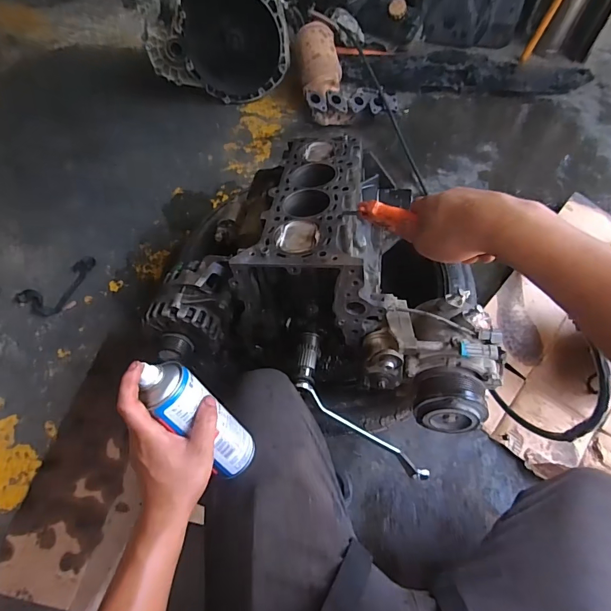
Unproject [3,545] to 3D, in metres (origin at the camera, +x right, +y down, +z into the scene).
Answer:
(-0.540, 0.429, 0.734)

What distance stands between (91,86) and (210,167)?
61.7cm

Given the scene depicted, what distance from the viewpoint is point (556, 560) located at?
0.50 m

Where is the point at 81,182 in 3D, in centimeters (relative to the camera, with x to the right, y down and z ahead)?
(-65.8, -36.3, 120.6)

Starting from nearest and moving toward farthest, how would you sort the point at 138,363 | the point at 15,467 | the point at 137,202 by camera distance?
1. the point at 138,363
2. the point at 15,467
3. the point at 137,202

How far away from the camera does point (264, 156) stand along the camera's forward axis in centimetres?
127.2

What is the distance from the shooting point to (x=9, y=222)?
45.22 inches

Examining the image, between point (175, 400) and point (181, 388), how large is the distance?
14 mm

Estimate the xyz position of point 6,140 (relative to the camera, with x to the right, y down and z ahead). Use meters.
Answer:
(-0.932, -0.512, 1.277)

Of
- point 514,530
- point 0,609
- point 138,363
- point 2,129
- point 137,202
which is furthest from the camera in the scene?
point 2,129

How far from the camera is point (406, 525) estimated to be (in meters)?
0.75

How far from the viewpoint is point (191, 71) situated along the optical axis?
1.33m

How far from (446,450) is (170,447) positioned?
0.60 metres

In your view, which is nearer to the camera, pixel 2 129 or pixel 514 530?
pixel 514 530

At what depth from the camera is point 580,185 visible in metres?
1.24

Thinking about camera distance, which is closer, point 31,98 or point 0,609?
point 0,609

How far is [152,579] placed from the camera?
377 mm

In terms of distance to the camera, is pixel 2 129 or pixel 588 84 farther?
pixel 588 84

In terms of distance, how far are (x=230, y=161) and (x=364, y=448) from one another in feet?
3.02

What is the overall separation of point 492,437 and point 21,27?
7.289 ft

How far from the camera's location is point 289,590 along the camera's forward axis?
43.0cm

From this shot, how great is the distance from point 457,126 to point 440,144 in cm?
16.0

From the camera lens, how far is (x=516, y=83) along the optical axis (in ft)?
5.00
